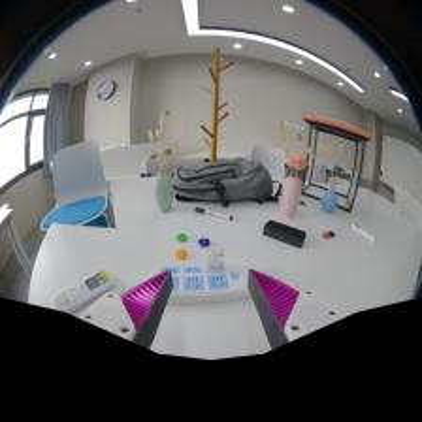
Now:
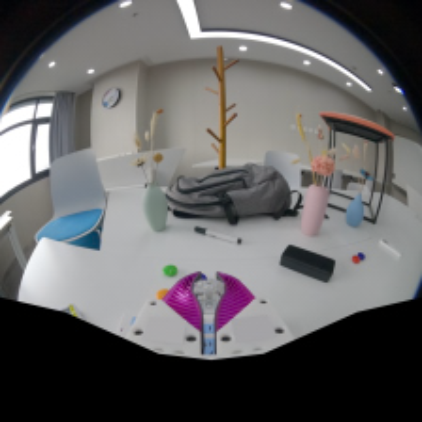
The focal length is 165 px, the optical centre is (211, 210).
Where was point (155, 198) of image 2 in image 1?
[164, 185]
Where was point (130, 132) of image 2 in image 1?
[124, 124]
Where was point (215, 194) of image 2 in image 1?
[211, 182]
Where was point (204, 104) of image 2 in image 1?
[196, 99]
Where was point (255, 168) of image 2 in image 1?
[243, 162]
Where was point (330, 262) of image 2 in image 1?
[302, 233]
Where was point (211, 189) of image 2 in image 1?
[208, 178]
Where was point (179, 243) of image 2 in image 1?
[184, 220]
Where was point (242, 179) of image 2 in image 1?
[232, 171]
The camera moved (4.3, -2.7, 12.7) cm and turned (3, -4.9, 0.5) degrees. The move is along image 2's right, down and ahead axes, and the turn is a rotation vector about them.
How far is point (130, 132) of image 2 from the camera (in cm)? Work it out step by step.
In image 1: (124, 124)
Lens distortion: too large to triangulate
Estimated depth: about 204.7 cm
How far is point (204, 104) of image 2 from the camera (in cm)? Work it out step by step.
In image 1: (196, 99)
Lens distortion: too large to triangulate
Estimated depth: about 219.2 cm
